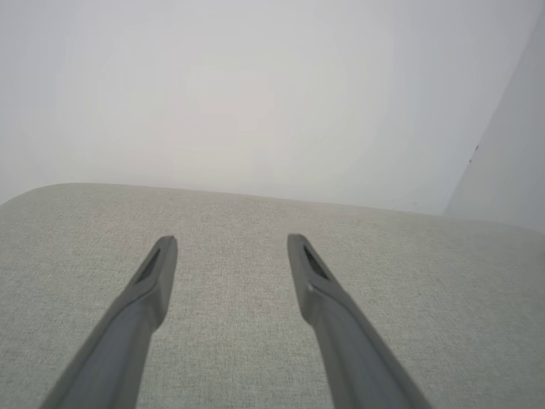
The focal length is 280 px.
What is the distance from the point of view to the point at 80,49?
20.00 inches

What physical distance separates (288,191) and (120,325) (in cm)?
69.3

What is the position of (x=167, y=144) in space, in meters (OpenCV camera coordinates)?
(-0.249, -0.145, 0.637)

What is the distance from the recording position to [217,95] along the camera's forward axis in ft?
1.989

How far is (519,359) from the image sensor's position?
0.950ft

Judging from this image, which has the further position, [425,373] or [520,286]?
[520,286]

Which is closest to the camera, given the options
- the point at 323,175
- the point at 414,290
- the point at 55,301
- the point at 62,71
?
the point at 55,301

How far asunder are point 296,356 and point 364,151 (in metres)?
0.595

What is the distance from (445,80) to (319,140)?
1.035 ft

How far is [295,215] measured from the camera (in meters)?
0.463

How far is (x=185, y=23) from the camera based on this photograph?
0.516 m

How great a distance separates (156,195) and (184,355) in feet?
1.007

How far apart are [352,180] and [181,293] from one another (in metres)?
0.599

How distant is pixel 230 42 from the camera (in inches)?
21.74

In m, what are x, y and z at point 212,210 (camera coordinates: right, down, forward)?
(-0.094, 0.009, 0.434)

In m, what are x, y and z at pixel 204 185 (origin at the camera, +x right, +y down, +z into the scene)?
(-0.174, -0.049, 0.698)

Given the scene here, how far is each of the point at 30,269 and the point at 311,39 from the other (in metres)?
0.622

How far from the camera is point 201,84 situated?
0.587 metres

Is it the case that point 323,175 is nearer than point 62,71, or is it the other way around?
point 62,71

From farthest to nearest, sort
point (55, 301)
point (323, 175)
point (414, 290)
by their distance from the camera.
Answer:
point (323, 175), point (414, 290), point (55, 301)

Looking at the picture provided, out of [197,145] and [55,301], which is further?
[197,145]

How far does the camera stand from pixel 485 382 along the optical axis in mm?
262

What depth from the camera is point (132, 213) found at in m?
0.394
